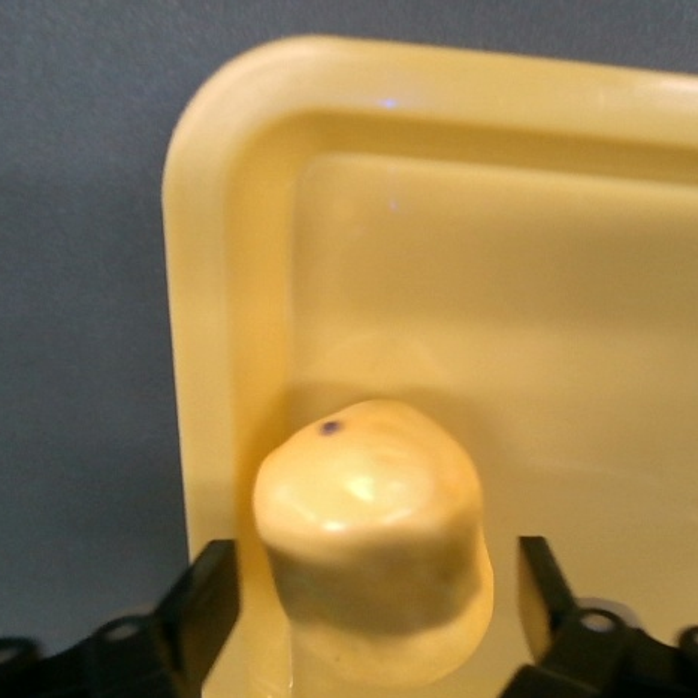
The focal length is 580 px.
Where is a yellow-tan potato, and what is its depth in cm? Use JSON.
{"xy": [375, 532], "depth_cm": 14.4}
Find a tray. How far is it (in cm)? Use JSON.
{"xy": [652, 299], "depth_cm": 17.2}
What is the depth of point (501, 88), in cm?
12.9
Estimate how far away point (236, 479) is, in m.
0.16
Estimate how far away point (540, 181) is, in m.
0.16
